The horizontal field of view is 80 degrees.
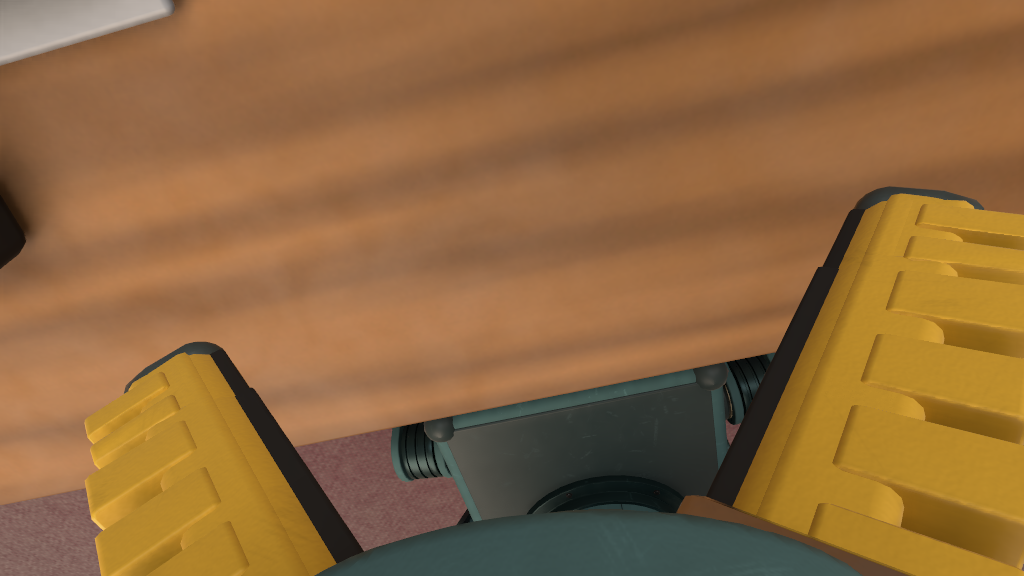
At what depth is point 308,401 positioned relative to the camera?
0.701ft

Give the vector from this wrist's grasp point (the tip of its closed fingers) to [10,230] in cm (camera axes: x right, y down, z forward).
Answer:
(-14.0, -2.4, 4.8)

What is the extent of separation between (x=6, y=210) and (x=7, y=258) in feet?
0.043

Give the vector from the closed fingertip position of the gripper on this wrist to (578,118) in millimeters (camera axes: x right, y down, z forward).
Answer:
(13, -53, 42)

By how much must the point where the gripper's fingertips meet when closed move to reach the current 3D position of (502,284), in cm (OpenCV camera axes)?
(-0.7, -1.0, 7.0)

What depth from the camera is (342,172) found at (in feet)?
0.546

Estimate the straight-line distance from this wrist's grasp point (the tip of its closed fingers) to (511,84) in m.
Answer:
0.070

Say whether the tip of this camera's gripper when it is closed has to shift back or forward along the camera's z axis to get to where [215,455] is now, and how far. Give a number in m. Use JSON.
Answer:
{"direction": "back", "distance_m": 0.032}

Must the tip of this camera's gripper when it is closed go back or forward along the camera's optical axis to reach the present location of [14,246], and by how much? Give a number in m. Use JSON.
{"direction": "forward", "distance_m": 0.049}

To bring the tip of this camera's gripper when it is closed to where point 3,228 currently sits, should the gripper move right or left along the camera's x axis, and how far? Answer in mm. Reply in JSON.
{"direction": "left", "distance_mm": 140}

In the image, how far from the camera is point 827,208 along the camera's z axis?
0.577 ft

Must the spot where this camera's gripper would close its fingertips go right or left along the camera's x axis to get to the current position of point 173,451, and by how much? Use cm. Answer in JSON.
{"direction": "left", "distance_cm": 5.3}

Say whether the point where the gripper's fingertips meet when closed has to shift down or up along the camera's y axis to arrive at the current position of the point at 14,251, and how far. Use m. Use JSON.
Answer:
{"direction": "up", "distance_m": 0.019}

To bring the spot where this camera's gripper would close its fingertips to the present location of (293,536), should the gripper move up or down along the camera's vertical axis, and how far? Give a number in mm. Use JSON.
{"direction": "down", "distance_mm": 20}

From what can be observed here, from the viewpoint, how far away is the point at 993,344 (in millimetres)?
71

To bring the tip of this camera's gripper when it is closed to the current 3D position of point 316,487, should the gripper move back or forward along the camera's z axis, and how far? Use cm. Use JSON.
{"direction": "back", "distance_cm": 3.8}

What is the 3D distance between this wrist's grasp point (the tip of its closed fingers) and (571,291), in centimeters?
7.4

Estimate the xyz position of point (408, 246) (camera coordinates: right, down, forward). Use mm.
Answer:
(-30, -12, 180)
